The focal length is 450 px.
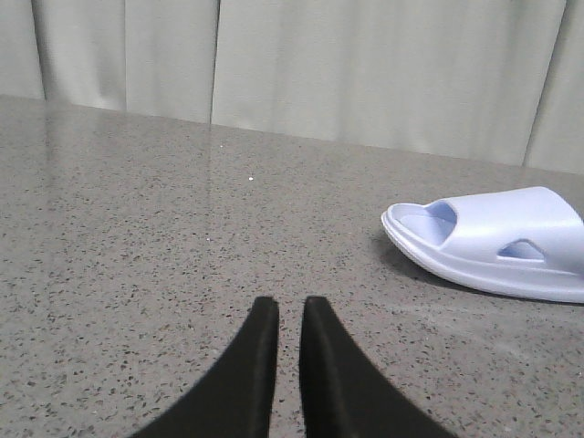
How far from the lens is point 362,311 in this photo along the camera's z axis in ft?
0.90

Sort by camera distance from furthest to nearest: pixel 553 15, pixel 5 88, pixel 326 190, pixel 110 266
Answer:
pixel 5 88
pixel 553 15
pixel 326 190
pixel 110 266

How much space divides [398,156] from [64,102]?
47.8 centimetres

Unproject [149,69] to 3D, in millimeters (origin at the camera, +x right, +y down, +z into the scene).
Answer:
(-197, -180, 623)

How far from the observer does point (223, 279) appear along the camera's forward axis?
0.29 meters

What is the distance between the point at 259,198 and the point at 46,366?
23.7 cm

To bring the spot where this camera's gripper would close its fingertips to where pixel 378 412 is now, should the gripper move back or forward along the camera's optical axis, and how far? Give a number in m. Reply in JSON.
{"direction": "back", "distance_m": 0.049}

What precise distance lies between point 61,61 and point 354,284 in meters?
0.56

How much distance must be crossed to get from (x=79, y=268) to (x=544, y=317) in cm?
29.7

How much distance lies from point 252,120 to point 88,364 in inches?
18.33

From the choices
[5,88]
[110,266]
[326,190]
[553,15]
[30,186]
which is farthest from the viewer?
[5,88]

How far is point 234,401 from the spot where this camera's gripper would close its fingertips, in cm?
4.8

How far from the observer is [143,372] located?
0.21 metres

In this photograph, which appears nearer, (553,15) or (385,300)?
(385,300)

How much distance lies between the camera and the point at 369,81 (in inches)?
24.06

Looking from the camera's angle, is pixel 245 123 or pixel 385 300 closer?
pixel 385 300

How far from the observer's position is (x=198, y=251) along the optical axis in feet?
1.04

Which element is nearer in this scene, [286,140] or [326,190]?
[326,190]

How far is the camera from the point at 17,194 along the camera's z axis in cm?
36.4

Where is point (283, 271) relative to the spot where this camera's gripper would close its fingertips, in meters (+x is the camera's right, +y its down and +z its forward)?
(-0.006, 0.015, 0.189)

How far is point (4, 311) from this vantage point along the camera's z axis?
0.781 ft

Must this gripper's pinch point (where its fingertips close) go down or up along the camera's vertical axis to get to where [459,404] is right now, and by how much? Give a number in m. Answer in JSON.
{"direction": "down", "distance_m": 0.064}

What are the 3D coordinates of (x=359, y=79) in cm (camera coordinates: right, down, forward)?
(9.0, -16.4, 61.1)

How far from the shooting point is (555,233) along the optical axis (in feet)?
0.96

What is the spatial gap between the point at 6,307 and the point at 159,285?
7.8cm

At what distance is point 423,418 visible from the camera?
0.220ft

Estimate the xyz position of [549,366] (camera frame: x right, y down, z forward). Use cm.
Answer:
(14.2, 9.1, 25.1)
